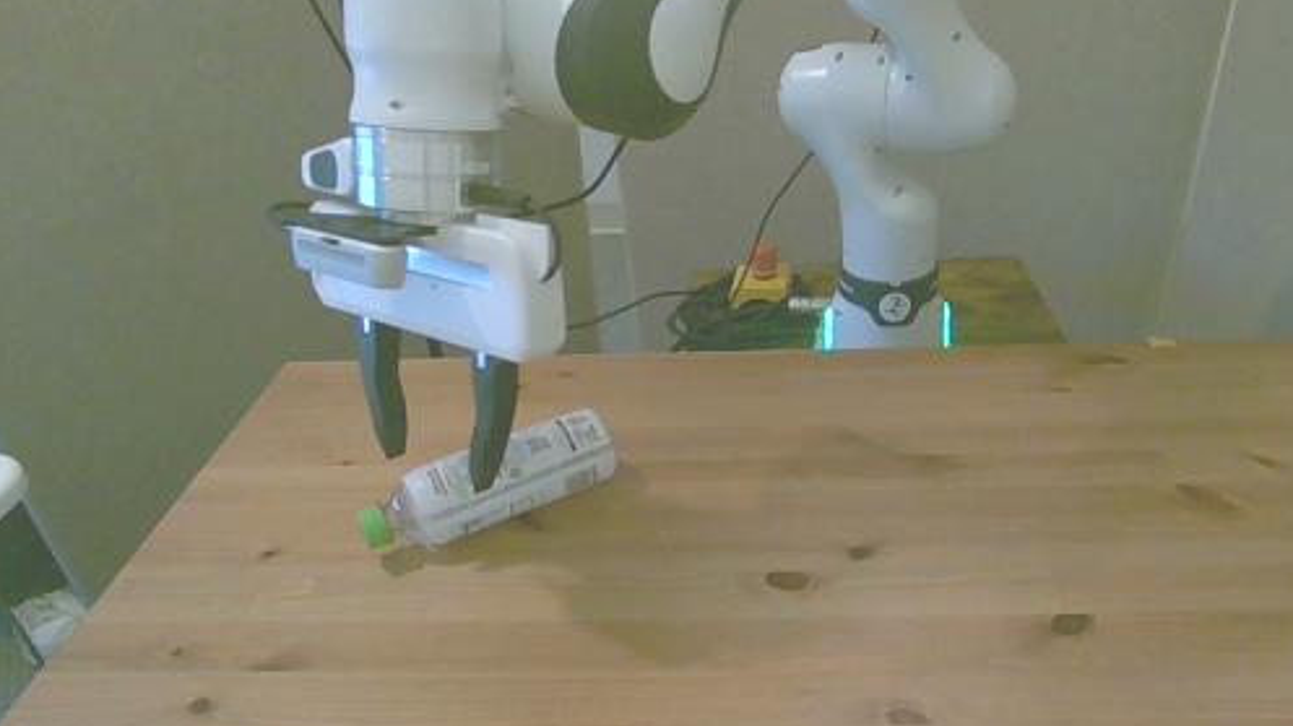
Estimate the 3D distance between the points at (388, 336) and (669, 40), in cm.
27.6
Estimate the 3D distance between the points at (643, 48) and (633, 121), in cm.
4.2
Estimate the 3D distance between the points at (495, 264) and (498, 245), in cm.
1.1
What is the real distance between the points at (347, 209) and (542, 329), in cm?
14.9
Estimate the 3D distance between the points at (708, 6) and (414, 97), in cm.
17.9
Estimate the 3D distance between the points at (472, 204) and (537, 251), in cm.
5.5
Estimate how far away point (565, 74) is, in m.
0.576
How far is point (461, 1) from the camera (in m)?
0.558
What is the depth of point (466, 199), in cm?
59.6
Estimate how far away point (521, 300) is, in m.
0.582
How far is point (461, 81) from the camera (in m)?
0.576
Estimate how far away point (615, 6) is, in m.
0.557
